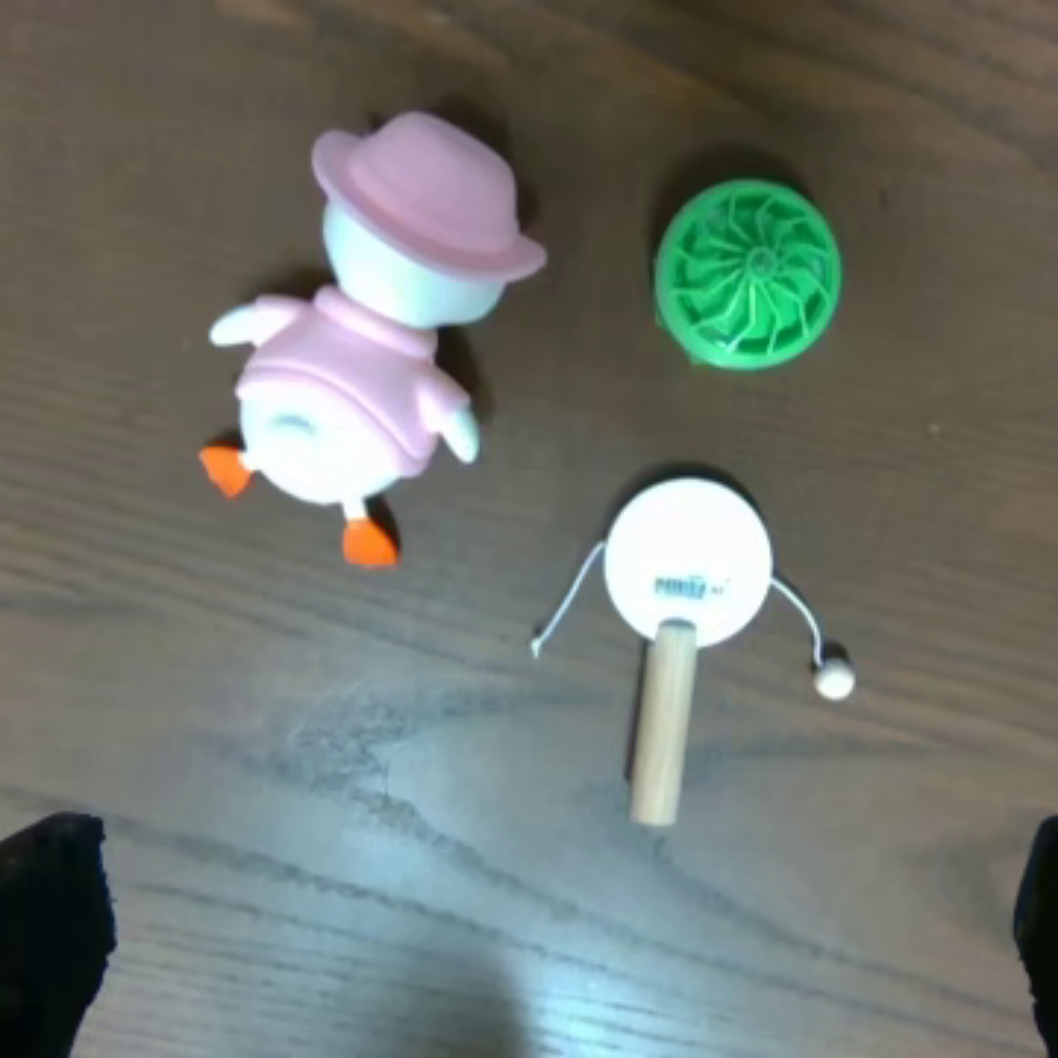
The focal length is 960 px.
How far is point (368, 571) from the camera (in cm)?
29.1
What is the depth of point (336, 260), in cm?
24.5
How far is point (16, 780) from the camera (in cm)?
29.3
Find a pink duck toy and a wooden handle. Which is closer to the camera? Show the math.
Pink duck toy: pixel (345, 392), depth ≈ 24.1 cm
Wooden handle: pixel (671, 656), depth ≈ 28.1 cm
Comparison: 24.1 < 28.1
Closer to the camera: pink duck toy
